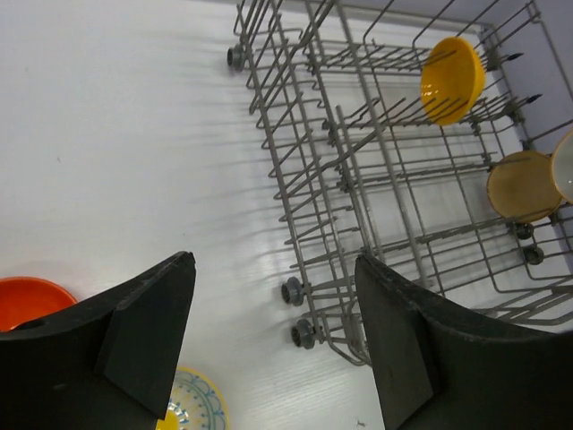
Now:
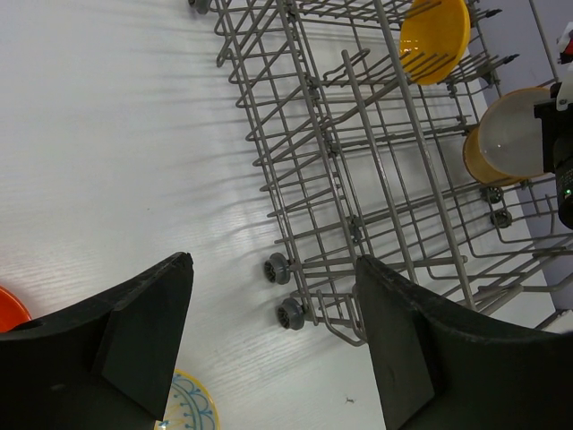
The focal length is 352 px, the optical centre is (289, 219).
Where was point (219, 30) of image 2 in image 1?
[250, 84]
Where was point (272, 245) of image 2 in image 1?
[290, 269]
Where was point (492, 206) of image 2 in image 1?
[520, 242]
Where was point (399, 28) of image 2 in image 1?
[420, 73]
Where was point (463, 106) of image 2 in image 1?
[487, 143]
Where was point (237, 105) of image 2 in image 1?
[263, 147]
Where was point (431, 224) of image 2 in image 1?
[453, 257]
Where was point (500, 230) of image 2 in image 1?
[529, 266]
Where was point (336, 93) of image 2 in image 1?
[357, 134]
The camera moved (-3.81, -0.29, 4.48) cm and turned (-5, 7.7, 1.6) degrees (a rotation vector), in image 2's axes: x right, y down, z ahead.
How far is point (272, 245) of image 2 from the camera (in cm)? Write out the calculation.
In image 1: (290, 269)
Lens distortion: small
Corrected for the turn = (290, 269) rotated by (5, -7.7, -1.6) degrees = (244, 239)
Parallax in x = 244 − 272 = -28 px
Pixels from centre = 244 − 289 = -45 px
Depth = (focal length × move right − pixels from centre × move ahead) / parallax = (352 × (-3.81) − (-45) × 4.48) / (-28) = (-1341.12 − (-201.6)) / (-28) = -1139.52 / (-28) = 40.7 cm
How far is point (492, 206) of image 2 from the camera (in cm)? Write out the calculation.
In image 1: (520, 242)
Lens distortion: small
Corrected for the turn = (520, 242) rotated by (5, -7.7, -1.6) degrees = (457, 205)
Parallax in x = 457 − 492 = -35 px
Pixels from centre = 457 − 289 = 168 px
Depth = (focal length × move right − pixels from centre × move ahead) / parallax = (352 × (-3.81) − 168 × 4.48) / (-35) = (-1341.12 − 752.64) / (-35) = -2093.76 / (-35) = 59.8 cm
